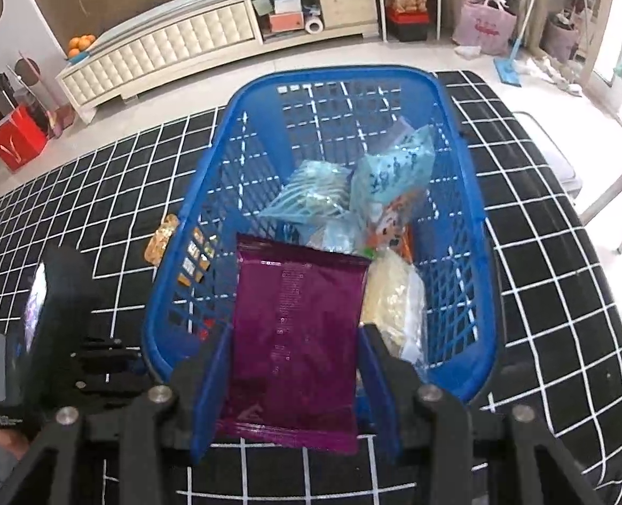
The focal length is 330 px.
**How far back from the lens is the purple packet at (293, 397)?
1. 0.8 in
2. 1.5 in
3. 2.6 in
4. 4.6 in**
4

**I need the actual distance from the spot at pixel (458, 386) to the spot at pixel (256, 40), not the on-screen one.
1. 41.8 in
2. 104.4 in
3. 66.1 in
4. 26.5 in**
3

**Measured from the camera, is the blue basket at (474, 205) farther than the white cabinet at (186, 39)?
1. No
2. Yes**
1

